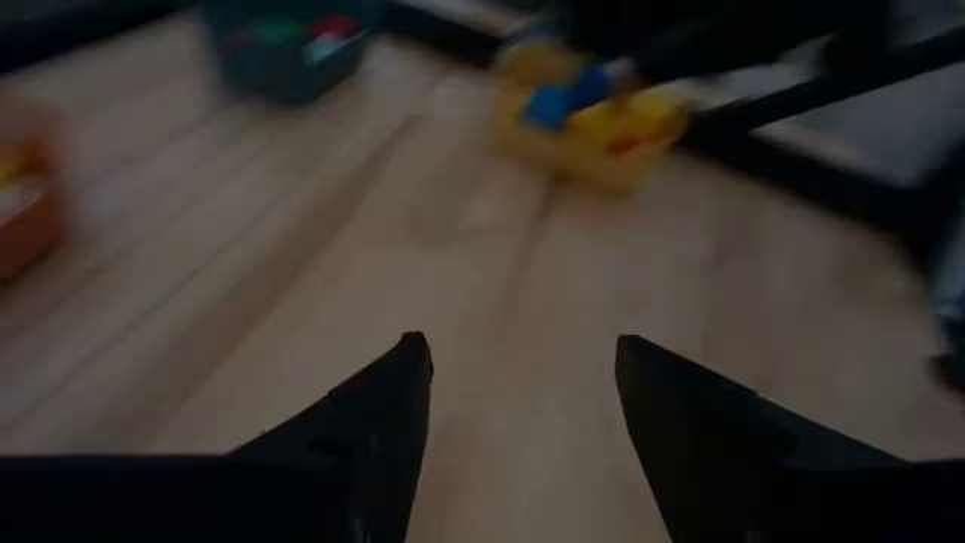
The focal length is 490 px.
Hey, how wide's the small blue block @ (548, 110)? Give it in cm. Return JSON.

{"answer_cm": 3.2}

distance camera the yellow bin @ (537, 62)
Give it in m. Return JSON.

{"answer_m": 0.432}

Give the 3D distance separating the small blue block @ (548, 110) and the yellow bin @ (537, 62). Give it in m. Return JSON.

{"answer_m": 0.073}

